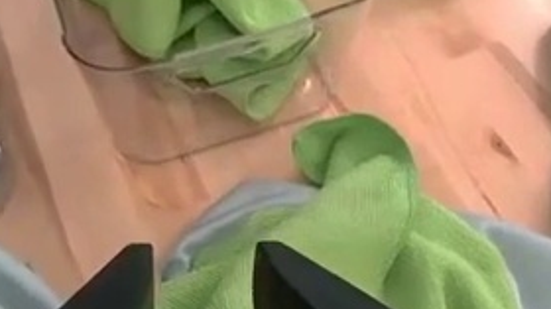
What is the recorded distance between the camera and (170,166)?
1.278 feet

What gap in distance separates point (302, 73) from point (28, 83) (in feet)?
0.603

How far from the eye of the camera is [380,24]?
457mm

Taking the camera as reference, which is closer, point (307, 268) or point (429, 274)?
point (307, 268)

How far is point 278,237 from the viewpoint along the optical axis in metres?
0.296

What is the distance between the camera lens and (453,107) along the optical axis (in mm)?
423

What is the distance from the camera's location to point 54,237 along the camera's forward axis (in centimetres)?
36.1

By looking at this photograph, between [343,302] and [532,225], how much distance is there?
1.068 feet

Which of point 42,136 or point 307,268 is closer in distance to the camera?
point 307,268

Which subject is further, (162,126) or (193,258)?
(162,126)

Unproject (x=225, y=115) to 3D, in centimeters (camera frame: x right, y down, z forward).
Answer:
(-3.3, -2.5, 41.1)

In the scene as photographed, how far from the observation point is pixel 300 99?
421 mm

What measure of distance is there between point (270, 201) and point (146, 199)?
0.074 m

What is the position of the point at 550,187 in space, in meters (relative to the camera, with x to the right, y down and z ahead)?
(0.152, 0.019, 0.396)

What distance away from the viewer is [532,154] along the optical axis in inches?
16.03

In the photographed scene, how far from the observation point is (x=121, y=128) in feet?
1.320

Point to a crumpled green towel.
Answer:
(339,260)

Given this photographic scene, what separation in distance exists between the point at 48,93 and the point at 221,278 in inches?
7.79
